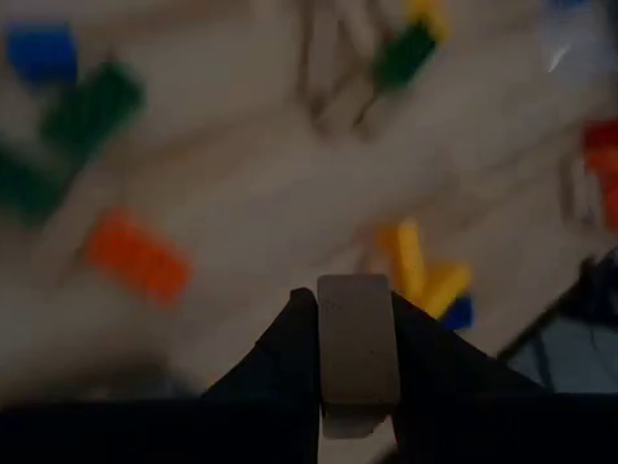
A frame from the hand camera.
Now find how far the orange brick @ (137, 258) is from point (314, 161). Answer: 160 mm
Estimate depth: the orange brick @ (137, 258). Answer: 269 mm
When you look at this picture and think about how far things are from the camera, which would you say is nearer, point (287, 366) or point (205, 236)? Answer: point (287, 366)
What's the range from the camera to point (577, 84)? Answer: 520 mm
